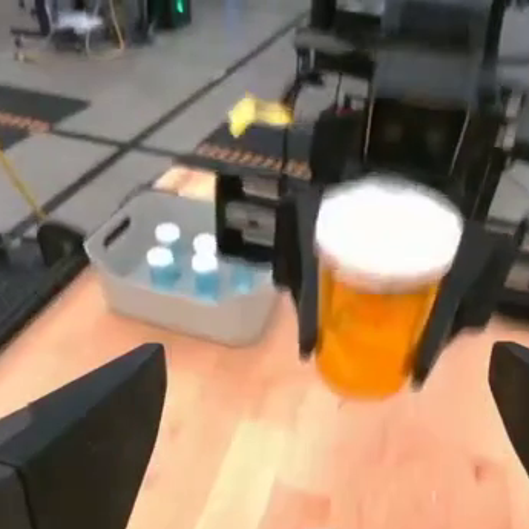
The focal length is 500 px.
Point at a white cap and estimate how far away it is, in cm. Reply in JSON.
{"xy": [390, 223], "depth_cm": 15.6}
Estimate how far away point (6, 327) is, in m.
0.497
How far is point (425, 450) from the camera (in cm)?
43.4
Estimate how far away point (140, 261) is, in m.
0.607
